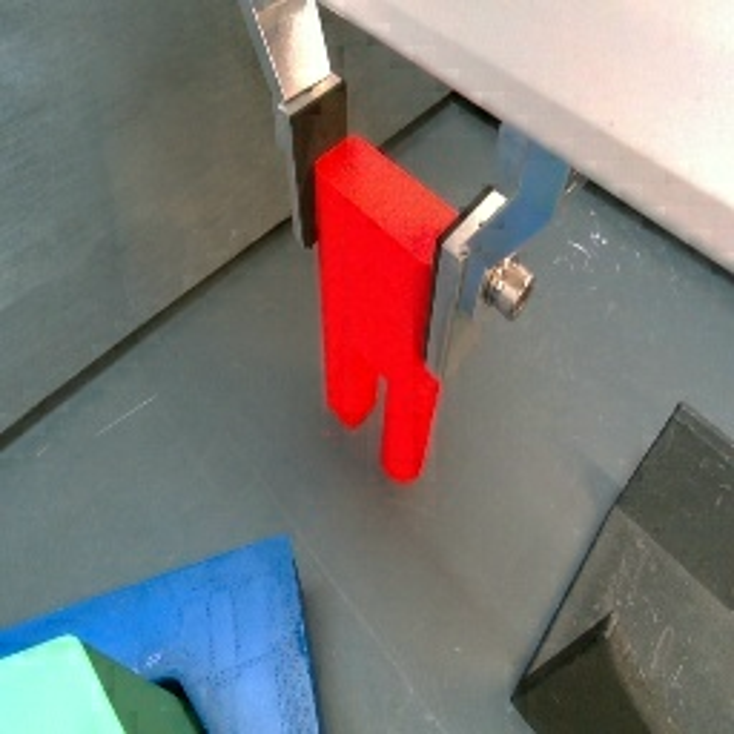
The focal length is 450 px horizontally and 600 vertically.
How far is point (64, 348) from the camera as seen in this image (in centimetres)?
21.2

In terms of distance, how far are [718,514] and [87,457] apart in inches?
10.50

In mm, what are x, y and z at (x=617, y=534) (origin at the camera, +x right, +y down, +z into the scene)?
(107, 52, 183)

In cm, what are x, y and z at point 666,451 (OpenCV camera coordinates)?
(12.4, 2.6, 17.9)

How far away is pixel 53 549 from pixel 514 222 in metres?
0.202

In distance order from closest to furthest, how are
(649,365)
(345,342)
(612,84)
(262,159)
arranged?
(612,84)
(345,342)
(649,365)
(262,159)

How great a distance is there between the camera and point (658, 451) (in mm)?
180

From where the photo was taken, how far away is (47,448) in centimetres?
20.8

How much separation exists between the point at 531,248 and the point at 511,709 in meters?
0.190

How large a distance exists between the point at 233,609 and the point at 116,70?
0.204 meters

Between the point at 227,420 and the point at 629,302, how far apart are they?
8.82 inches

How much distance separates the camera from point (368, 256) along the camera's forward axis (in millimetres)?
137

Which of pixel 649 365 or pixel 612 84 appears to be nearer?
pixel 612 84

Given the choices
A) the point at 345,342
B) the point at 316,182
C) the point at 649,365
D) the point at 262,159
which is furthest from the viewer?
the point at 262,159

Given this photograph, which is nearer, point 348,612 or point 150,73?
point 348,612

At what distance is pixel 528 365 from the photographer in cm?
23.1

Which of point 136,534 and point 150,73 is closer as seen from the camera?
point 136,534

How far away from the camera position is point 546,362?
0.760 feet

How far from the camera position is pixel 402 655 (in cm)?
16.9

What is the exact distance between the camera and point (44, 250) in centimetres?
20.7

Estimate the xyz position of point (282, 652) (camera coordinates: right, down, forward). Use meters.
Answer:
(-0.021, 0.060, 0.124)

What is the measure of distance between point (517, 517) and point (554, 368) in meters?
0.069

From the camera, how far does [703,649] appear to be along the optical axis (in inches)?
6.45
